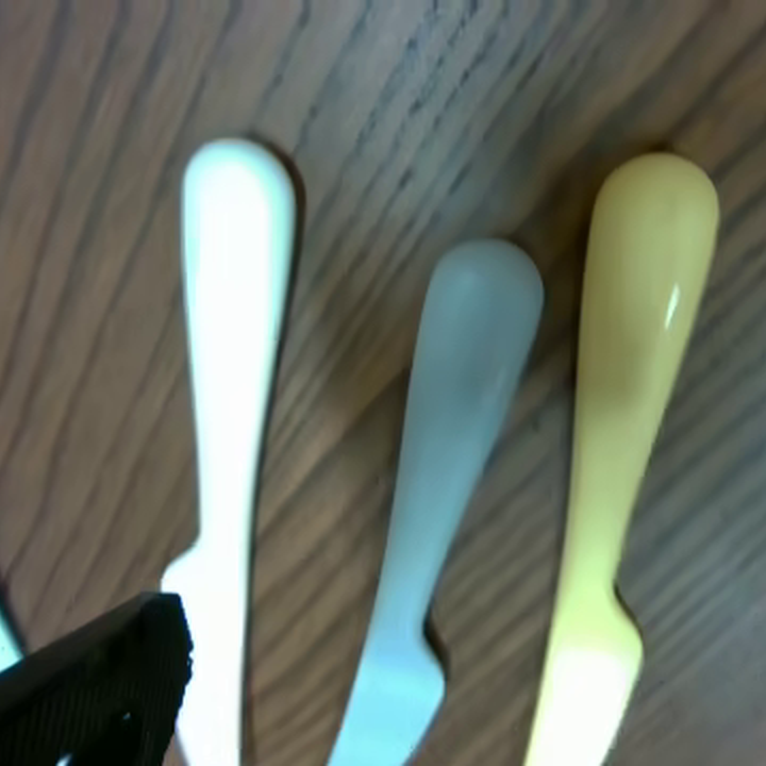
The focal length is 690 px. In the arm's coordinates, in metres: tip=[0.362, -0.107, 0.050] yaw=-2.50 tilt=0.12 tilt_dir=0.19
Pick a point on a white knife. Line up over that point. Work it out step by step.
White knife: pixel (237, 320)
Where the gripper would land: (505, 443)
Gap right in the image ≈ -0.055 m
Gap up in the image ≈ 0.026 m
Image right, in the arm's axes = (cos(yaw), sin(yaw)) = (cos(-2.50), sin(-2.50)) = (-0.801, -0.598)
Image up, in the arm's axes = (-sin(yaw), cos(yaw)) = (0.598, -0.801)
Move = gap right · image right + gap up · image up = -0.055 · (-0.801, -0.598) + 0.026 · (0.598, -0.801) = (0.060, 0.012) m
Goal = tip + move = (0.362, -0.107) + (0.060, 0.012) = (0.422, -0.095) m
Distance to move = √(0.060² + 0.012²) = 0.061 m
Lined up before the move (within 0.02 m)? 0.061 ≥ 0.02, so no
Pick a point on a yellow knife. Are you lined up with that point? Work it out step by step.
Yellow knife: pixel (641, 384)
Where the gripper would land: (505, 443)
Gap right in the image ≈ 0.027 m
Gap up in the image ≈ 0.017 m
Image right, in the arm's axes = (cos(yaw), sin(yaw)) = (cos(-2.50), sin(-2.50)) = (-0.801, -0.598)
Image up, in the arm's axes = (-sin(yaw), cos(yaw)) = (0.598, -0.801)
Move = gap right · image right + gap up · image up = 0.027 · (-0.801, -0.598) + 0.017 · (0.598, -0.801) = (-0.011, -0.030) m
Goal = tip + move = (0.362, -0.107) + (-0.011, -0.030) = (0.351, -0.137) m
Distance to move = √((-0.011)² + (-0.030)²) = 0.032 m
Lined up (within 0.02 m)? 0.032 ≥ 0.02, so no
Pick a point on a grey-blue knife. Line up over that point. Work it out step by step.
Grey-blue knife: pixel (464, 428)
Where the gripper would land: (505, 443)
Gap right in the image ≈ -0.008 m
Gap up in the image ≈ 0.005 m
Image right, in the arm's axes = (cos(yaw), sin(yaw)) = (cos(-2.50), sin(-2.50)) = (-0.801, -0.598)
Image up, in the arm's axes = (-sin(yaw), cos(yaw)) = (0.598, -0.801)
Move = gap right · image right + gap up · image up = -0.008 · (-0.801, -0.598) + 0.005 · (0.598, -0.801) = (0.009, 0.001) m
Goal = tip + move = (0.362, -0.107) + (0.009, 0.001) = (0.371, -0.106) m
Distance to move = √(0.009² + 0.001²) = 0.009 m
Lined up before the move (within 0.02 m)? 0.009 < 0.02, so yes
